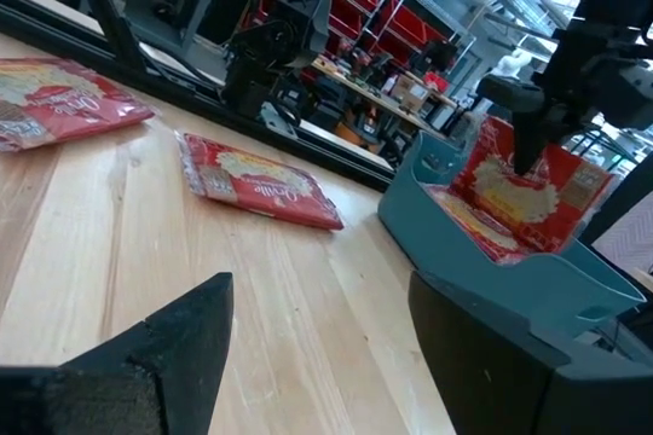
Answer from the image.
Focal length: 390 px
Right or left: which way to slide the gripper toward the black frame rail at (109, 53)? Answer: Looks like left.
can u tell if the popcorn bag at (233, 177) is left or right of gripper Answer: Left for the popcorn bag at (233, 177).
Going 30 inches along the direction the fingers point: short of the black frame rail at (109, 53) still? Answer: no
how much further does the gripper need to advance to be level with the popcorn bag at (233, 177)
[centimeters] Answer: 25 centimeters.
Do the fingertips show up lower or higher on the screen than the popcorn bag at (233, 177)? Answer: The fingertips are lower in the photo.
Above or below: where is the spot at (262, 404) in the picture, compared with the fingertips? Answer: In the picture, the spot at (262, 404) is below the fingertips.
